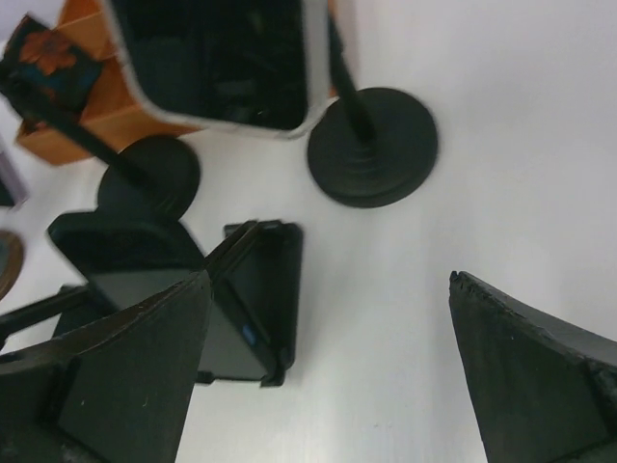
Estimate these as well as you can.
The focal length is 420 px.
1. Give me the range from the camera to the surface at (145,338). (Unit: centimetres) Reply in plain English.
In this image, the depth of the surface at (145,338) is roughly 10.0 centimetres.
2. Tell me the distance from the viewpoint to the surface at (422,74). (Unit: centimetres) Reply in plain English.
The distance between the lens and the surface at (422,74) is 36.5 centimetres.
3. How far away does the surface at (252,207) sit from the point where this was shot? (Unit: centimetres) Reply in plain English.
From where the picture was taken, the surface at (252,207) is about 37.0 centimetres away.
